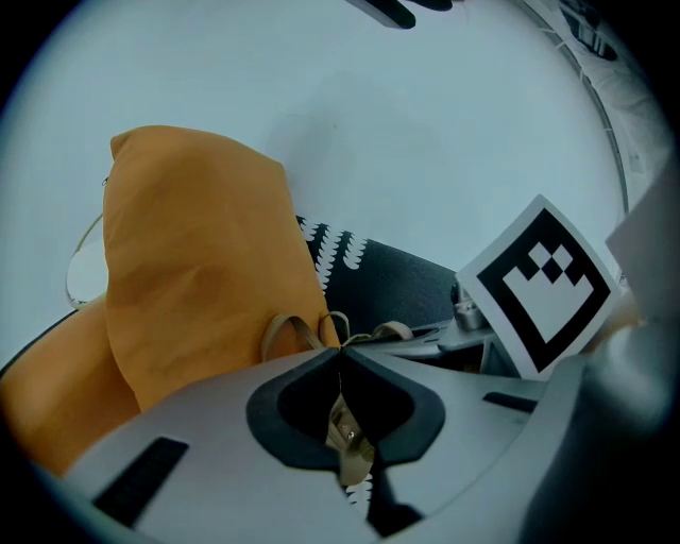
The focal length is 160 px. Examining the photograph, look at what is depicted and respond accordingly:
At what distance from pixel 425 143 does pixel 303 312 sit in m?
0.562

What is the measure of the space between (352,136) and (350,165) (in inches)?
3.41

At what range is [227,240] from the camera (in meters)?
0.169

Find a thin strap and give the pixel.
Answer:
(350, 441)

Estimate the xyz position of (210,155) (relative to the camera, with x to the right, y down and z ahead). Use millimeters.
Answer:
(-181, -161, 156)

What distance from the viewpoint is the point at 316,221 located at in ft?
1.453

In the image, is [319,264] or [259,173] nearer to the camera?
[259,173]

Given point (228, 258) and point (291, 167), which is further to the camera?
point (291, 167)

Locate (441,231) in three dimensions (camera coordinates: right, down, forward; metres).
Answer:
(0.323, -0.130, 0.462)

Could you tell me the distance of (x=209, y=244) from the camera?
0.149 meters

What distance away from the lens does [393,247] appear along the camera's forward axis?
1.577 feet

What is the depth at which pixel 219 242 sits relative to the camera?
0.159 metres

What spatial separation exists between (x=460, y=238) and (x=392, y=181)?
302 mm

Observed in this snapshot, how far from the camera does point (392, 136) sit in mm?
371

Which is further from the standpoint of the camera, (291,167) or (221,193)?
(291,167)

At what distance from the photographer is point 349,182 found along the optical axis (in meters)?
0.421

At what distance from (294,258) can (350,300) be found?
0.209 metres

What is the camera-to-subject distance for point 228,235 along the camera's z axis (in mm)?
171
